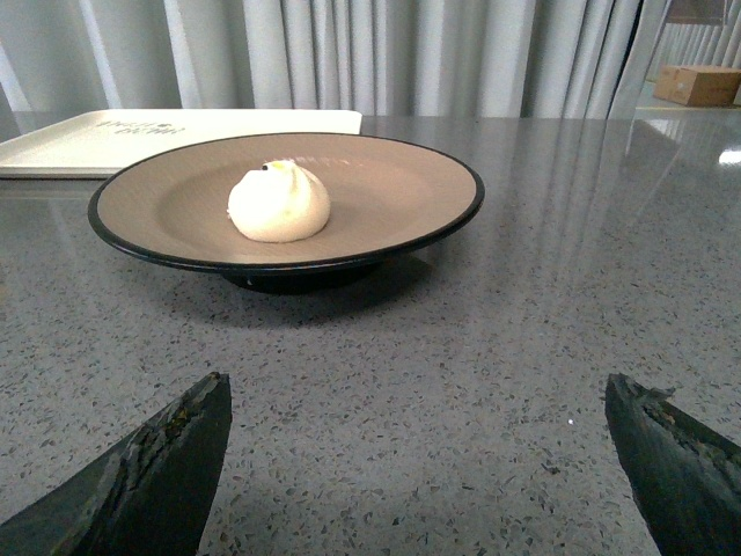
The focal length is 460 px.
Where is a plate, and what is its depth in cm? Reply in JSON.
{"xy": [395, 185], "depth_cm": 32.2}
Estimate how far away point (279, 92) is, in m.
0.670
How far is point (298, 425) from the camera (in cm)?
17.5
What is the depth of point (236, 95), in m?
0.707
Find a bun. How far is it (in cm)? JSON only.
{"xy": [277, 203], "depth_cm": 24.5}
